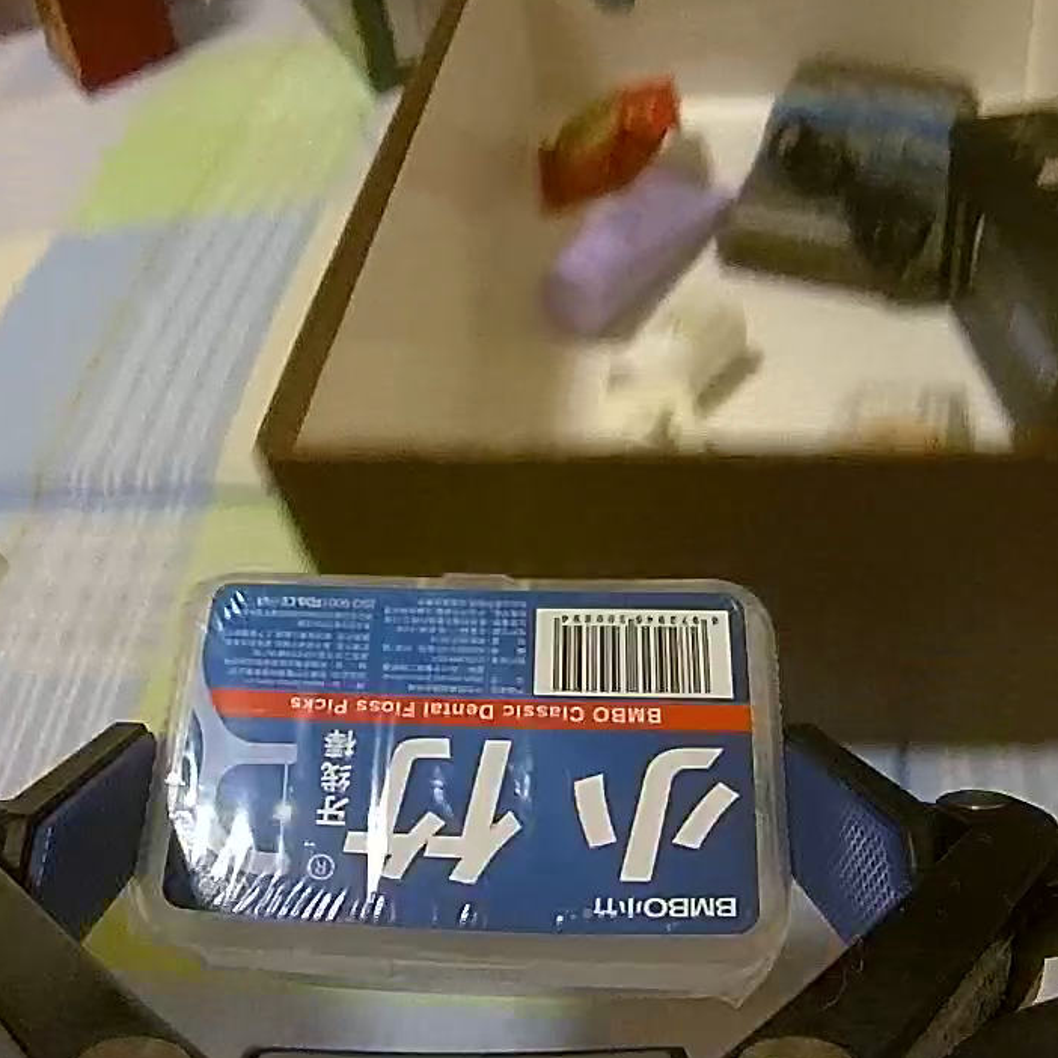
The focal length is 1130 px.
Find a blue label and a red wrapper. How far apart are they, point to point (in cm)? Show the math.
Blue label: at (386, 757), depth ≈ 12.3 cm
Red wrapper: at (612, 137), depth ≈ 44.4 cm
Offset across the image ≈ 18.2 cm
Depth offset = 44.4 - 12.3 = 32.1 cm
Distance = √(offset across the image² + depth offset²) = √(18.2² + 32.1²) = 36.9 cm
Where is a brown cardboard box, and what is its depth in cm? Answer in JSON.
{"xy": [1039, 587], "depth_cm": 21.8}
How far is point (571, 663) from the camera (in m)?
0.127
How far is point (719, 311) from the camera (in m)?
0.367
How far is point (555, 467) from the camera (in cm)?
21.6
